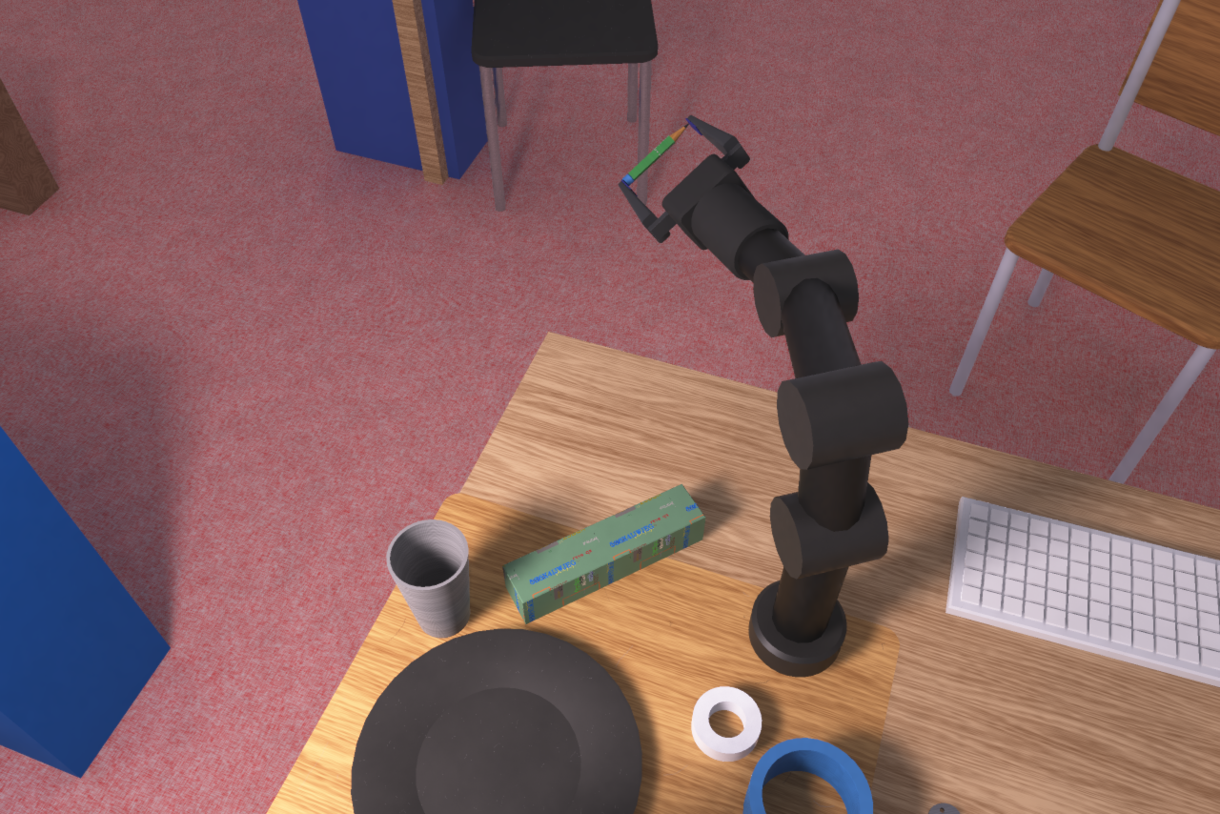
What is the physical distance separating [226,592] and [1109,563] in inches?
62.96

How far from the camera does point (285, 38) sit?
3.22 metres

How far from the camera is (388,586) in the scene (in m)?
1.96

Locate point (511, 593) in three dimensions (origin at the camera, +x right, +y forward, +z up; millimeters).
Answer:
(-92, 932, -174)

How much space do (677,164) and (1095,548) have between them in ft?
6.69

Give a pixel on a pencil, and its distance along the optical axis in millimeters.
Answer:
[653,156], 1040 millimeters

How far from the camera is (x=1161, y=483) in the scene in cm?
211.4

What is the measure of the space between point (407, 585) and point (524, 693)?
0.15 metres

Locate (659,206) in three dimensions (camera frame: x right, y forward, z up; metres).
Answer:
(0.132, 2.690, 0.540)

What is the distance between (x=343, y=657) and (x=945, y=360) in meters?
1.48

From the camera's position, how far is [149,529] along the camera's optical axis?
2047 mm

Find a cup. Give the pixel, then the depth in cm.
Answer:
(431, 565), 91.1 cm

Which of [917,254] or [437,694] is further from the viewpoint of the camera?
[917,254]

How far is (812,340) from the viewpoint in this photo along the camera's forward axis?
751 mm

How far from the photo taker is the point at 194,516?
2067 mm

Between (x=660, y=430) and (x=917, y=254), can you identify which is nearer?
(x=660, y=430)

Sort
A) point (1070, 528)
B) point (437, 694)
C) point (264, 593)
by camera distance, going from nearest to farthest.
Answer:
point (437, 694)
point (1070, 528)
point (264, 593)

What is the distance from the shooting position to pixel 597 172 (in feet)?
9.12

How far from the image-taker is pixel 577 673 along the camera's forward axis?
0.88 meters
